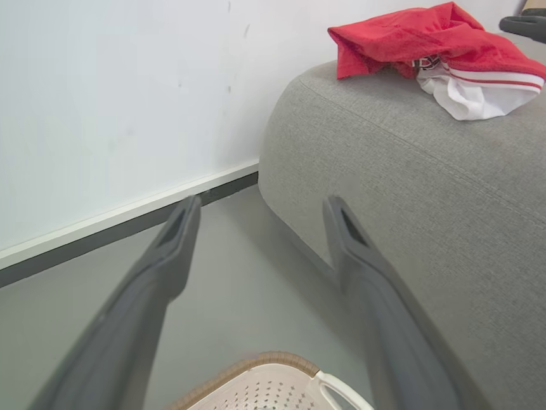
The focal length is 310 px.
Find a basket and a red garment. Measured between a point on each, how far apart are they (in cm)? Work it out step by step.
Basket: pixel (274, 382), depth: about 33.1 cm
Red garment: pixel (403, 36), depth: about 32.2 cm
Difference across the image: about 40.0 cm
Depth difference = 33.1 - 32.2 = 0.9 cm
Distance = sqrt(difference across the image^2 + depth difference^2) = sqrt(40.0^2 + 0.9^2) = 40.0 cm
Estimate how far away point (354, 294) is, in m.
0.082
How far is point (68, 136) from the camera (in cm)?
40.7
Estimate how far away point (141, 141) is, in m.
0.479
